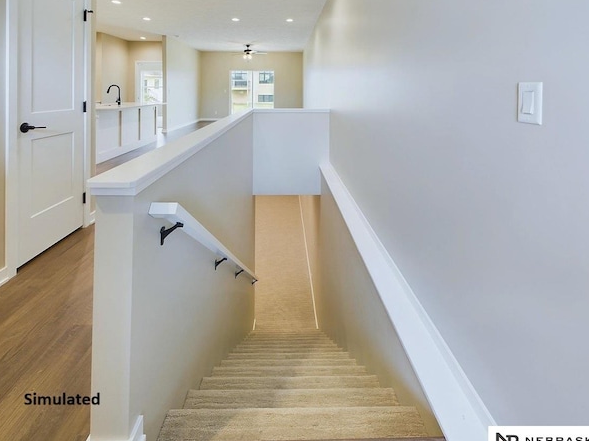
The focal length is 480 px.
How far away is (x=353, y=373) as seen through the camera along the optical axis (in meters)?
2.89

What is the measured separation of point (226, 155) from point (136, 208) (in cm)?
208

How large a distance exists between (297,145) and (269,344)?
7.70 ft

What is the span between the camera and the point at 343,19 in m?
4.78

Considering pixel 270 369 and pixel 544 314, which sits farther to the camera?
pixel 270 369

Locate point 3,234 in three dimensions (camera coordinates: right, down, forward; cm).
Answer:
(-182, 9, 301)

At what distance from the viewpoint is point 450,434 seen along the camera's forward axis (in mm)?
1408

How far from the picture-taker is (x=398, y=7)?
252 centimetres

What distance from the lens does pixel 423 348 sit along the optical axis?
6.11 feet

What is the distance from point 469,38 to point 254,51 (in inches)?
527

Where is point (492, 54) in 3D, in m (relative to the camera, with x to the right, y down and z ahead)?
(0.58, -0.48, 1.41)

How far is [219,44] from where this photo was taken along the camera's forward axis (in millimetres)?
12805

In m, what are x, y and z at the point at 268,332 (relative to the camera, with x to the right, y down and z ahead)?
(-0.31, 1.34, 5.79)

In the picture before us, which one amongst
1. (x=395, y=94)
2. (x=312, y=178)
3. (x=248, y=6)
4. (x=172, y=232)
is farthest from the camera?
(x=248, y=6)

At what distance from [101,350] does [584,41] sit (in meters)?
1.37

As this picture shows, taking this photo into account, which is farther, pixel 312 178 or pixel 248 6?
pixel 248 6

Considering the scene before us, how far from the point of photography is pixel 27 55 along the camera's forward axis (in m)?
3.23

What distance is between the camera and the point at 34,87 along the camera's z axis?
3.33m

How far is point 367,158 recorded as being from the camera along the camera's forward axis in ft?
11.1

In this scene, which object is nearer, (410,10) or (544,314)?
(544,314)

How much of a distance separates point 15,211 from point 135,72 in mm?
11666

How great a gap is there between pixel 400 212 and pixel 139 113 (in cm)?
800

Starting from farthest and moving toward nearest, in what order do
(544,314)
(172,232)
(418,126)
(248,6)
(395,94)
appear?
(248,6) > (395,94) > (418,126) > (172,232) > (544,314)
